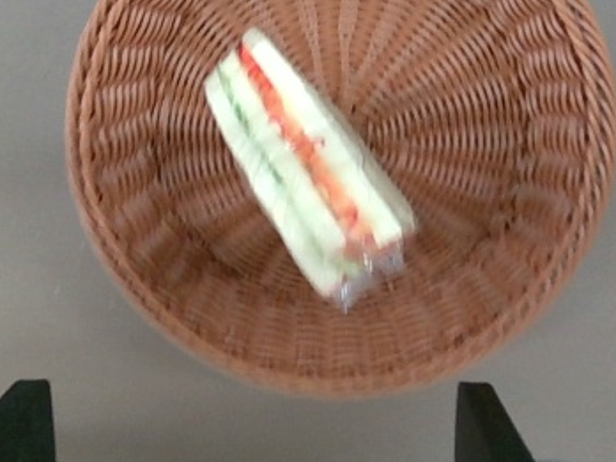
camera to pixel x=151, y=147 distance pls approx. 16.1 inches
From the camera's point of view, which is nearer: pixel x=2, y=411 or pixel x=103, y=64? pixel x=2, y=411
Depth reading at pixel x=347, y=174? approx. 12.4 inches
